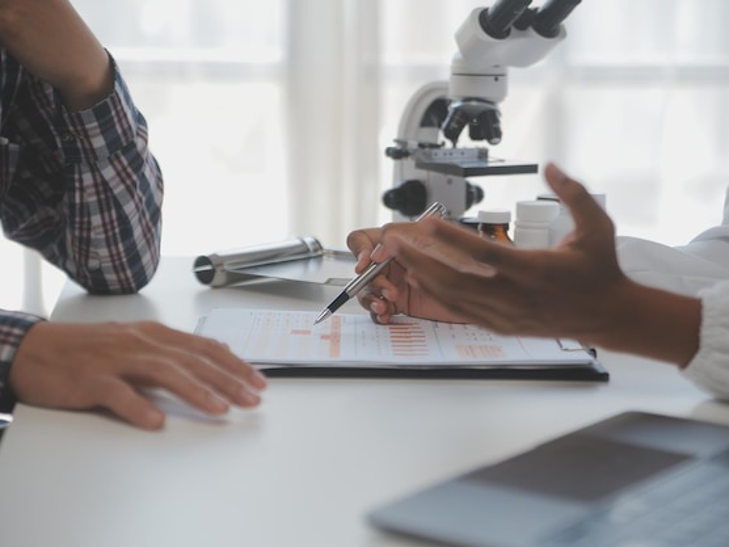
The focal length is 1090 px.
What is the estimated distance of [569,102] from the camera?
2780 mm

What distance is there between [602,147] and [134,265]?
1.71 metres

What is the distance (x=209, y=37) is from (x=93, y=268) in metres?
1.35

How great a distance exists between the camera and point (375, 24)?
2.63 meters

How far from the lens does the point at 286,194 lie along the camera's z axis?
107 inches

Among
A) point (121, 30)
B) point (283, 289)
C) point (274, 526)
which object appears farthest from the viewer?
point (121, 30)

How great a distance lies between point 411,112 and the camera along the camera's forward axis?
1.77m

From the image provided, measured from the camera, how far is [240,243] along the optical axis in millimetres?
2743

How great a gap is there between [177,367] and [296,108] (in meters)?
1.83

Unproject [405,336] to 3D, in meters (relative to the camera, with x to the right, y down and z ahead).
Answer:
(0.04, 0.06, 1.12)

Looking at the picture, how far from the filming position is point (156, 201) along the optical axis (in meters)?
1.51

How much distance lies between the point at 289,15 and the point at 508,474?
2.06m

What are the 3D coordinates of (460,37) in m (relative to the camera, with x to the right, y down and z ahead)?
(0.14, -0.35, 1.62)

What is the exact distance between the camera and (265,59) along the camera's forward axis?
2.65 meters

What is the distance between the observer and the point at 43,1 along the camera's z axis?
1.33 m

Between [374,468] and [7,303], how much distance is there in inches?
82.6

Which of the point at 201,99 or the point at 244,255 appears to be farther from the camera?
the point at 201,99

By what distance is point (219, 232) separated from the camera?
2.75 metres

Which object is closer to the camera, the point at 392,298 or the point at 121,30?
the point at 392,298

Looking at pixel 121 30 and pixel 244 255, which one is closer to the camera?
pixel 244 255

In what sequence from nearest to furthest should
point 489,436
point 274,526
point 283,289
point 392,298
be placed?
point 274,526, point 489,436, point 392,298, point 283,289

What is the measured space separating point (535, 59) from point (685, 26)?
1277 millimetres

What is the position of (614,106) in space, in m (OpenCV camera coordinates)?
(0.64, -0.43, 2.81)
